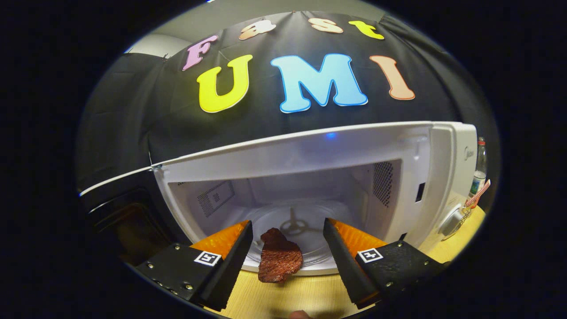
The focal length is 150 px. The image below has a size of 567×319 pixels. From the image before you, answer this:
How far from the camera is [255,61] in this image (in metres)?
0.468

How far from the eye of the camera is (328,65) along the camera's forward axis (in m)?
0.425

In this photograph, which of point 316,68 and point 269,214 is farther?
point 316,68

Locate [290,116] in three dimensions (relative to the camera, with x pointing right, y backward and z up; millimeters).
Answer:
(12, -490, 199)

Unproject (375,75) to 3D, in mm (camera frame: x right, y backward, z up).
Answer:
(365, -397, 420)

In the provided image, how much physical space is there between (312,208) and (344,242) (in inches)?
8.03

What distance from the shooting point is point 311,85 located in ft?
1.491

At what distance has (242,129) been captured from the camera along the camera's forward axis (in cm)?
52.1

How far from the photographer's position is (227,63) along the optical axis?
0.485 meters

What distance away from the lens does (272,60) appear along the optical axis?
0.455 meters

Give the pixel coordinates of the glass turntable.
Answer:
(310, 241)

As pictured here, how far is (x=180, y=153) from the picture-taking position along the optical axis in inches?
22.07

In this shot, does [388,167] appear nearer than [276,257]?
Yes

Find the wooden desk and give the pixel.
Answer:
(305,295)

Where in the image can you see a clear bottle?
[480,170]

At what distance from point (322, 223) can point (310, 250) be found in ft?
0.238

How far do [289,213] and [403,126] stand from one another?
27.3 centimetres

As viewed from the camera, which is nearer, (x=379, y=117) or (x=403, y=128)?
(x=403, y=128)

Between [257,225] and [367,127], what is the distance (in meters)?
0.274

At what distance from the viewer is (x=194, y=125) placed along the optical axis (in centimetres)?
53.8

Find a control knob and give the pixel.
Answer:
(452,221)
